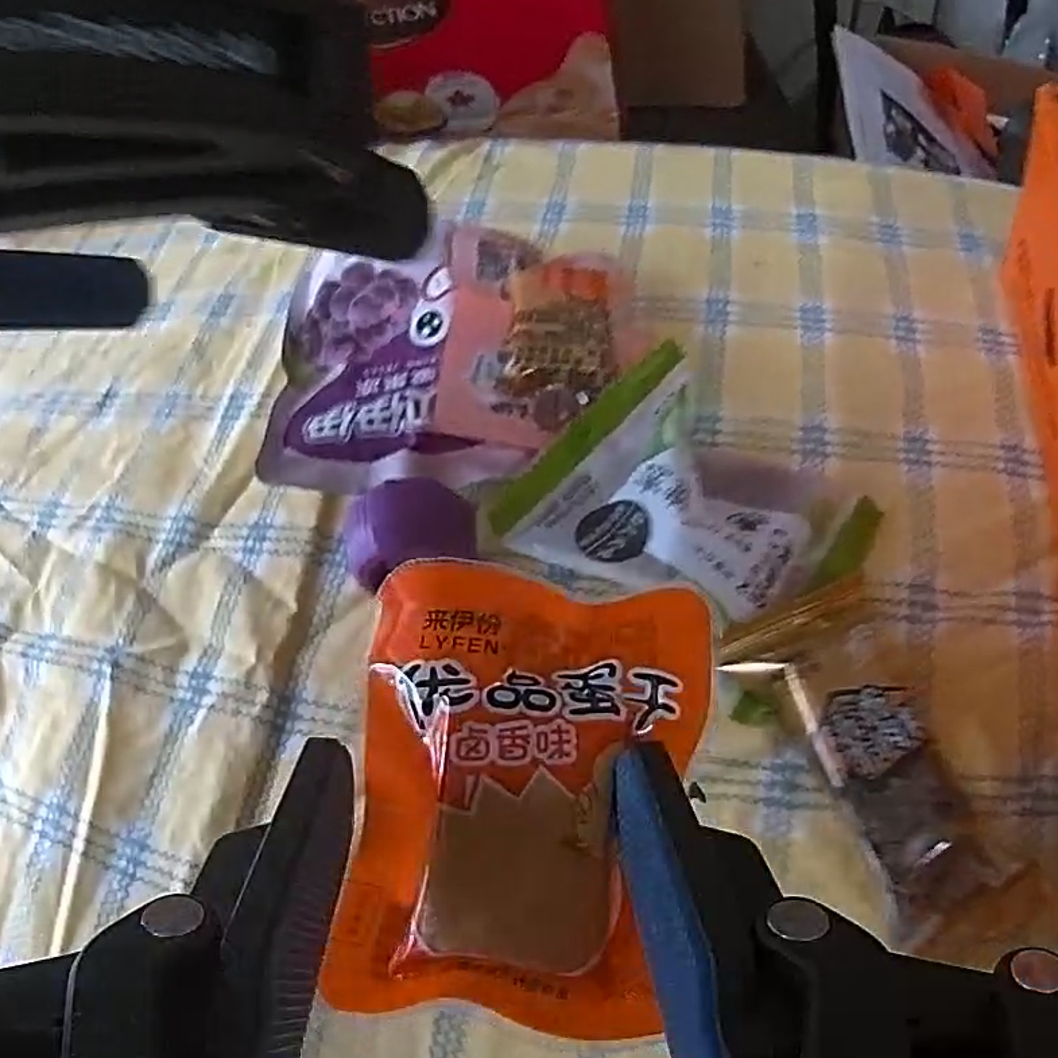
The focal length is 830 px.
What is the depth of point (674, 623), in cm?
14.0
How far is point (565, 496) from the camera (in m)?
0.19
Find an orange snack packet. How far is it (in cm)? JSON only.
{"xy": [506, 696], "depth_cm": 13.1}
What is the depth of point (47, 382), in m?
0.29
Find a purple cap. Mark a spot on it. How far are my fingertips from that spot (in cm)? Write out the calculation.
Where the fingertips would meet: at (488, 778), depth ≈ 12.9 cm
Purple cap: at (402, 519), depth ≈ 18.8 cm
Forward = object depth - fingertip depth = 18.8 - 12.9 = 5.9 cm
Right of the fingertips ≈ -1.9 cm
Down from the fingertips ≈ -4.3 cm
Distance = √(forward² + right² + down²) = √(5.9² + (-1.9)² + (-4.3)²) = 7.5 cm
